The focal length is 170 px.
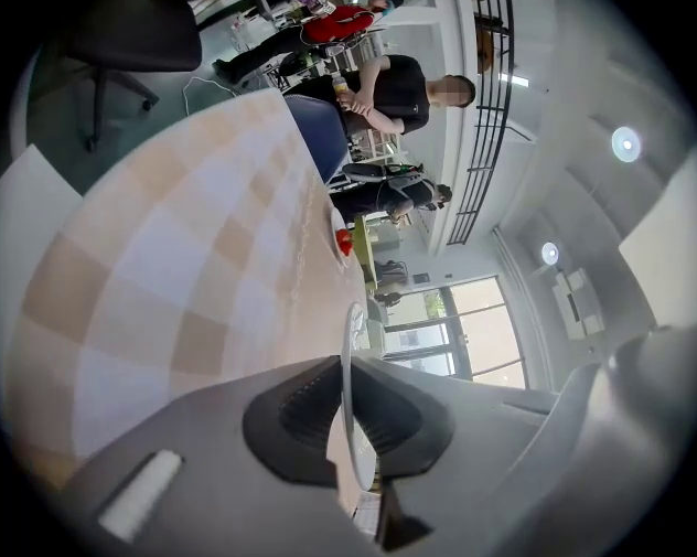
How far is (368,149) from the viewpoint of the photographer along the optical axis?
2440 mm

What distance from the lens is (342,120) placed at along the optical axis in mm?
685

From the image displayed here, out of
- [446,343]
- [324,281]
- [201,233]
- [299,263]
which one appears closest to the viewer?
[201,233]

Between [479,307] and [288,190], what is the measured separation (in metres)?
5.071

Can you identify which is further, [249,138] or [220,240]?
[249,138]

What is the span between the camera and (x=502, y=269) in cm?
375.8

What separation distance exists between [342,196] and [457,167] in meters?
2.416

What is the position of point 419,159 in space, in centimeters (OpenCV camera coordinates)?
(155.4, -260.0, 303.0)

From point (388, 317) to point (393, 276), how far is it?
1116 mm

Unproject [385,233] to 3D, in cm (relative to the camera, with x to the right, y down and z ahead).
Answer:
(109.3, -134.0, 478.9)

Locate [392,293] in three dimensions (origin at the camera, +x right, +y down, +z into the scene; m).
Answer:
(1.126, 0.400, 4.236)

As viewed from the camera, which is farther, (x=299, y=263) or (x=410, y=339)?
(x=410, y=339)

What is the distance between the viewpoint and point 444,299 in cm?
414.2

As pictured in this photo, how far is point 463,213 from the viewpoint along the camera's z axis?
3509mm

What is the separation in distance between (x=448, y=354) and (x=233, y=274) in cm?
471.3

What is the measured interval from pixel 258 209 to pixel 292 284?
81 mm

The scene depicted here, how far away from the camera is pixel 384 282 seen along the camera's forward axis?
4355 millimetres

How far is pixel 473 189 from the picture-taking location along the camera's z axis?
291.3 centimetres

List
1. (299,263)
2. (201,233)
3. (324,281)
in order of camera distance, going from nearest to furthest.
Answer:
(201,233) < (299,263) < (324,281)

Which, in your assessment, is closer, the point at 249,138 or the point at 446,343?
the point at 249,138

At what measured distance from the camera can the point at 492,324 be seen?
11.303 ft

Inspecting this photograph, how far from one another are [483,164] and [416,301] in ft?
11.818

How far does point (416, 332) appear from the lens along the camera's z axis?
405.2 centimetres
